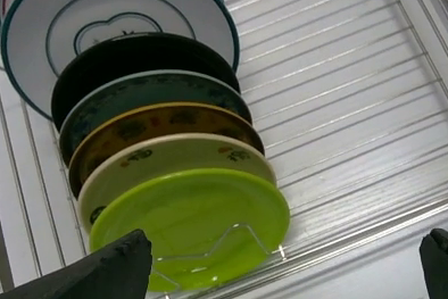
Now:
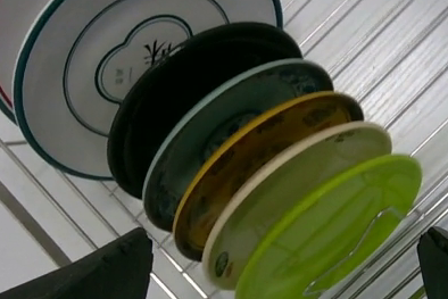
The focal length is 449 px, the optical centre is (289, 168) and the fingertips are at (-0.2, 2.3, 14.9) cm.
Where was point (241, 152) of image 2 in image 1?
[152, 130]
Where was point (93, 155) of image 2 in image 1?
[46, 90]
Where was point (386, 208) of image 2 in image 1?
[244, 223]
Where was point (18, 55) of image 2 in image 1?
out of view
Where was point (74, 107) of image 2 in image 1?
[50, 50]
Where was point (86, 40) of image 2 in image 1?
[79, 5]
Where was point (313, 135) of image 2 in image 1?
[210, 134]
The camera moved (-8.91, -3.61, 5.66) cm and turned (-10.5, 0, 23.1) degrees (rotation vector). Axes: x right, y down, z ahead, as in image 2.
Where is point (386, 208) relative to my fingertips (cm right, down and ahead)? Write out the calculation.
Same point in image 1: (244, 223)
Lens distortion: small
Without the rotation = (244, 223) rotated by (10.5, 0, -23.1) degrees = (253, 156)
Shift in x = 253 - 386 = -133 px
Pixels from centre = 253 - 289 = -36 px
Depth = (focal length * move right - pixels from centre * move ahead) / shift = (449 * (-8.91) - (-36) * 5.66) / (-133) = (-4000.59 - (-203.76)) / (-133) = -3796.83 / (-133) = 28.5 cm
Right of the camera = (x - centre x) * depth / focal length = (386 - 289) * 28.5 / 449 = 6.2 cm
Down from the camera = (y - centre y) * depth / focal length = (208 - 168) * 28.5 / 449 = 2.5 cm
Offset = (right, down, depth) - fingertips = (6.2, 2.5, 28.5) - (-0.2, 2.3, 14.9) = (6.4, 0.2, 13.6) cm
Would the fingertips close on that exact spot? no
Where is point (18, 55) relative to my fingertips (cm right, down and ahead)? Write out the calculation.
Same point in image 1: out of view, so can't triangulate
Estimated depth ~ 22.0 cm
Right of the camera ~ -13.5 cm
Down from the camera ~ -5.6 cm
Offset = (right, down, depth) - fingertips = (-13.5, -5.6, 22.0) - (-0.2, 2.3, 14.9) = (-13.3, -7.9, 7.1) cm
Would the fingertips close on that exact spot? no
